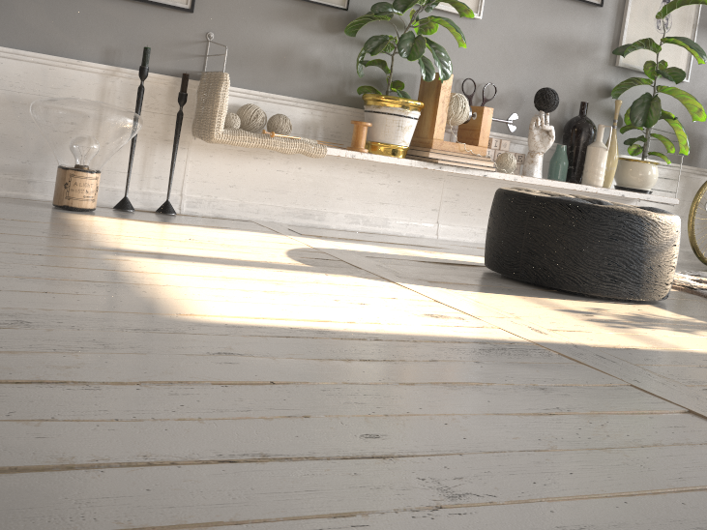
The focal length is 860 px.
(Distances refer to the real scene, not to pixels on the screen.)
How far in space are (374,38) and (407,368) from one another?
241cm

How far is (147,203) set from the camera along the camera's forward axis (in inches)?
148

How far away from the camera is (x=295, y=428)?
127cm

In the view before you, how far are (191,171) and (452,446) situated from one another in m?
2.76

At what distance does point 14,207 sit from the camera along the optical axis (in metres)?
3.19

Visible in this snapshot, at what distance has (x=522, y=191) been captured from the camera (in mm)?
3216

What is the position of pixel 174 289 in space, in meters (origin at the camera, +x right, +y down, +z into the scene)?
(-0.44, 0.06, 2.13)

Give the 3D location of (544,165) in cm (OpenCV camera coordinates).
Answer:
(106, -55, 472)

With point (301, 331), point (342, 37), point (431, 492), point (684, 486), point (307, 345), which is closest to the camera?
point (431, 492)

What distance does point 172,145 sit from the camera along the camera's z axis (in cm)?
377

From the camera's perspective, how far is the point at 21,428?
3.65 ft

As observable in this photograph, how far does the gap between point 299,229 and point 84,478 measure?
288 centimetres

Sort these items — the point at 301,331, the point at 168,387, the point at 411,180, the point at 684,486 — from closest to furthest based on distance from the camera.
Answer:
the point at 684,486
the point at 168,387
the point at 301,331
the point at 411,180

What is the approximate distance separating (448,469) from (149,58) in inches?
109

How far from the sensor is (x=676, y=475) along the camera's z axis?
1.32 meters

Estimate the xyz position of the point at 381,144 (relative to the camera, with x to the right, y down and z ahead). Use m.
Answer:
(0.13, -0.56, 3.93)

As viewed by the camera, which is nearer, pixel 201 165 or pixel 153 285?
pixel 153 285

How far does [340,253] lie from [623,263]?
1031mm

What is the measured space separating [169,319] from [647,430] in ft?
3.15

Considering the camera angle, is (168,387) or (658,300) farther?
(658,300)

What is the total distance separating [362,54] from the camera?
3944 mm

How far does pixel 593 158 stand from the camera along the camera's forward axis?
452 cm

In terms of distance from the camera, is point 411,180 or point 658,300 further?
point 411,180
